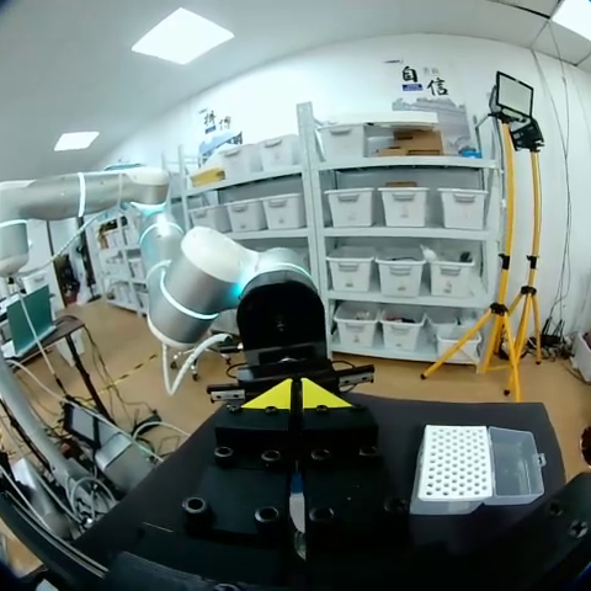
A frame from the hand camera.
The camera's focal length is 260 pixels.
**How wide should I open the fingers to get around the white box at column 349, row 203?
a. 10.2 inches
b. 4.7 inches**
a

